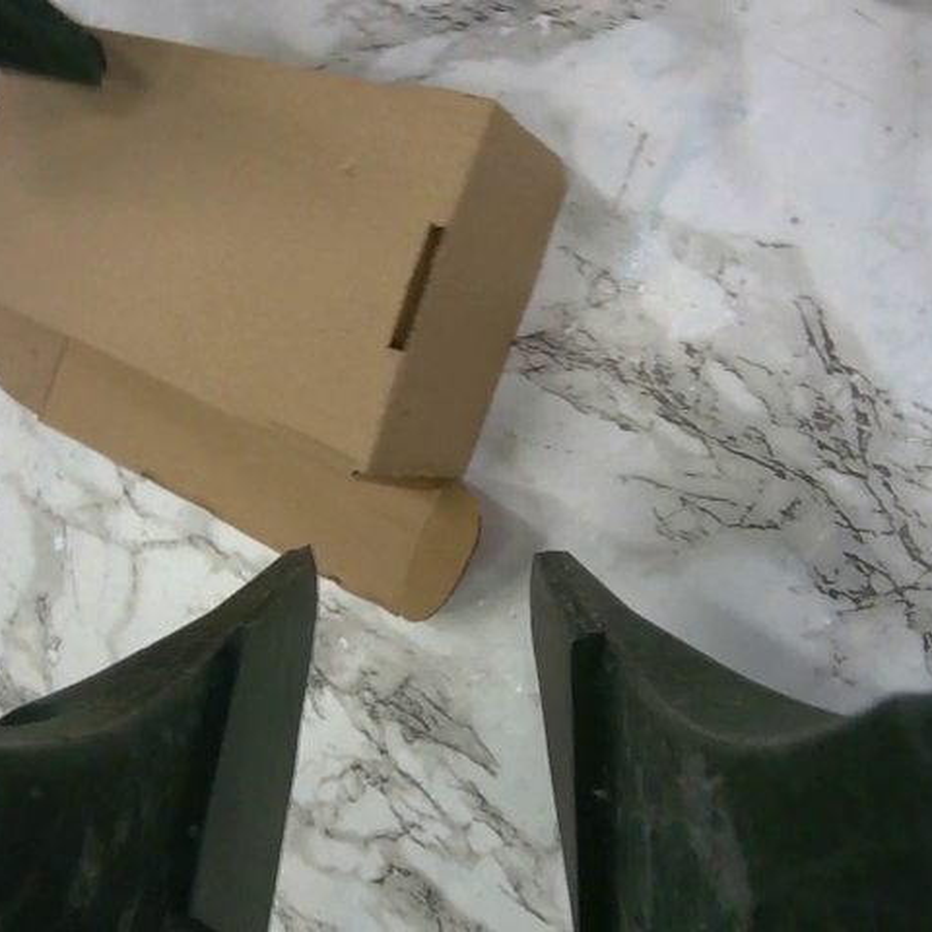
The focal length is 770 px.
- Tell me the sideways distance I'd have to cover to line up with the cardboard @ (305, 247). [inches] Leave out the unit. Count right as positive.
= -1.2
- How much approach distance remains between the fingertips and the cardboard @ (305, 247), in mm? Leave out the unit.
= 82
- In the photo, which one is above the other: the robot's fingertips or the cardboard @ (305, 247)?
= the cardboard @ (305, 247)
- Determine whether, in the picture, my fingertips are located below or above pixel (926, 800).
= above
